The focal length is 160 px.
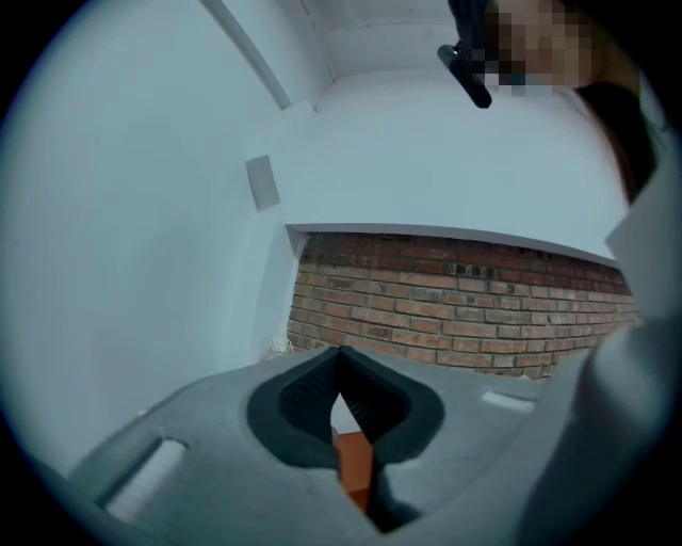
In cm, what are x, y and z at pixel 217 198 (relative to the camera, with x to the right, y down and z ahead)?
(-46.0, -27.1, 48.7)

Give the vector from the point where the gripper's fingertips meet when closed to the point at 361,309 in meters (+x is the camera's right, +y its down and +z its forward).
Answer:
(0.079, 0.108, 0.547)

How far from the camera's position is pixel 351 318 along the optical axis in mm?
662

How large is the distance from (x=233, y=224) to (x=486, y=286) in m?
1.055

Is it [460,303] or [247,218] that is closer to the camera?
[460,303]

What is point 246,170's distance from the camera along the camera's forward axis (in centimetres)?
58.6

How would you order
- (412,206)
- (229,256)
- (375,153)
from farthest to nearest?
1. (375,153)
2. (229,256)
3. (412,206)

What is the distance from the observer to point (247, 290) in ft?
1.969

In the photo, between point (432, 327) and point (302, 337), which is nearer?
point (432, 327)

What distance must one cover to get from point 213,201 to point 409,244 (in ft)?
2.611

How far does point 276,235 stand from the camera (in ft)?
2.138

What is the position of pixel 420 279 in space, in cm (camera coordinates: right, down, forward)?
(32.1, 3.6, 61.1)

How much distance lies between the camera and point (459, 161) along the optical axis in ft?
1.647

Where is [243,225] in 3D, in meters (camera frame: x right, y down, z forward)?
(-0.422, -0.198, 0.622)

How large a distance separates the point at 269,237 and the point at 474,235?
0.803 metres

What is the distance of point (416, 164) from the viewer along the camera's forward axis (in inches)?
21.96

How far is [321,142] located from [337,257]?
2.168 ft

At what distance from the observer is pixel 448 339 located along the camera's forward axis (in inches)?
20.65

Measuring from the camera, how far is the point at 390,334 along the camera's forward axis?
59.8cm

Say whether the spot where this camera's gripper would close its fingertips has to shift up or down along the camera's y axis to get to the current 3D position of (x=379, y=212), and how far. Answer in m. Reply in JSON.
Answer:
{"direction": "up", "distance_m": 0.268}

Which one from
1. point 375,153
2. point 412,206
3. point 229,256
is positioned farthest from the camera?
point 375,153

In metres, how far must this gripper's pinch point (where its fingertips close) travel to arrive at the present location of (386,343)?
0.565

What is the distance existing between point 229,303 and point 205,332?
0.150 metres

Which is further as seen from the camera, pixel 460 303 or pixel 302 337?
pixel 302 337

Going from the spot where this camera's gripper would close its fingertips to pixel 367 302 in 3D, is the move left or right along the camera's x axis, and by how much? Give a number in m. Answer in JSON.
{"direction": "right", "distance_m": 0.101}

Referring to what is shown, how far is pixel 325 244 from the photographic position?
780 millimetres

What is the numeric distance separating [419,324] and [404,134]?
2.842 feet
